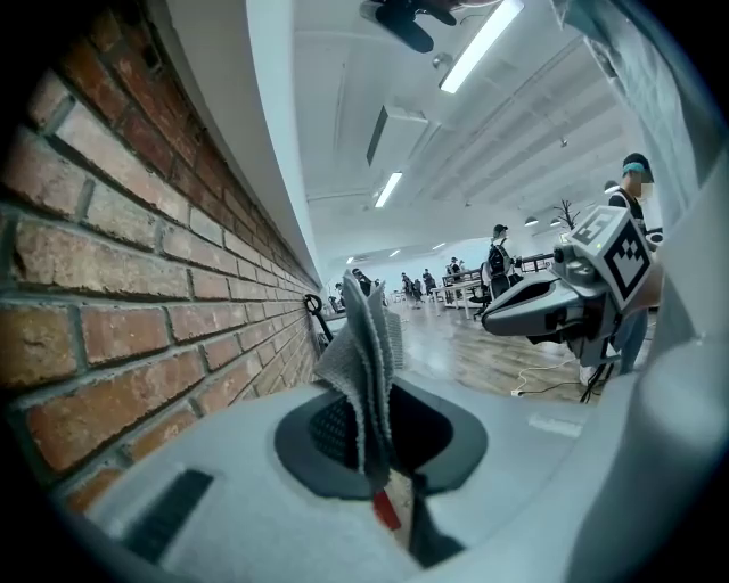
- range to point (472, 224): 14 ft
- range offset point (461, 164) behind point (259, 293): 8 ft
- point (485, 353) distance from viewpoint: 6 ft
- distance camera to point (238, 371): 1 ft
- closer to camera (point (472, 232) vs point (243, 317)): point (243, 317)
